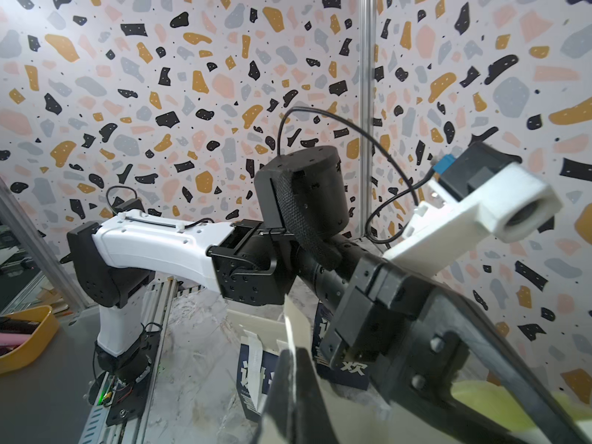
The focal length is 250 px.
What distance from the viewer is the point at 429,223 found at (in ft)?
0.489

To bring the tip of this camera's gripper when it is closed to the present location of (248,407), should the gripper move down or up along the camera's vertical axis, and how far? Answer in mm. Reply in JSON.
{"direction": "down", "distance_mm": 258}

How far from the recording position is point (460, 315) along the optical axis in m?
0.120

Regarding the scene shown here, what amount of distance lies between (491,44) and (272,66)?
0.495 m

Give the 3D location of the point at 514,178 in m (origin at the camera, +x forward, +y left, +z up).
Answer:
(0.122, -0.107, 0.020)

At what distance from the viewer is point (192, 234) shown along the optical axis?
274mm

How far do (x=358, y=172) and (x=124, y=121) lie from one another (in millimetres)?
722

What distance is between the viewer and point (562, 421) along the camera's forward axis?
0.095m

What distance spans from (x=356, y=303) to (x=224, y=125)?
0.704 meters

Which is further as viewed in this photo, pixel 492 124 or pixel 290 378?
pixel 492 124

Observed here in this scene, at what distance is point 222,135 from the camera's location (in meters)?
0.731

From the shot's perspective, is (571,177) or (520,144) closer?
(571,177)

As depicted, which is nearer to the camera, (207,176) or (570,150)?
(570,150)

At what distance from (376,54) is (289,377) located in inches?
32.27

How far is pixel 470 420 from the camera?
12.3 cm

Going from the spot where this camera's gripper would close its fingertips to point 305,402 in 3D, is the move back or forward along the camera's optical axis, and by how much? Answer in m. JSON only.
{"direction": "back", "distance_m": 0.027}

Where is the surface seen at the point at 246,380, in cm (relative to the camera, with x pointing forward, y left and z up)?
(42.2, 8.5, -25.0)

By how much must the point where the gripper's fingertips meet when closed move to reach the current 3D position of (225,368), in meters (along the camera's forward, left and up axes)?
(0.488, 0.165, -0.270)

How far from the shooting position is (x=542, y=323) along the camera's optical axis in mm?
449

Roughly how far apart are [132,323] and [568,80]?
0.800 metres

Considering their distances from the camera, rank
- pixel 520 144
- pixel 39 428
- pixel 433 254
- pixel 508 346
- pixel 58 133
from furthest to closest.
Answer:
pixel 58 133, pixel 39 428, pixel 520 144, pixel 433 254, pixel 508 346

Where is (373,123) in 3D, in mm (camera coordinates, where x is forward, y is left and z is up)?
(789, -247, 292)

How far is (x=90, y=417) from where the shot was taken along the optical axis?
52.6 centimetres

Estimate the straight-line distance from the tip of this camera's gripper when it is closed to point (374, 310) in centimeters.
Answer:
5.3

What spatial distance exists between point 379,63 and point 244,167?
0.482m

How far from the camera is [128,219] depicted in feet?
1.033

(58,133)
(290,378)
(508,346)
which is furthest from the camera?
(58,133)
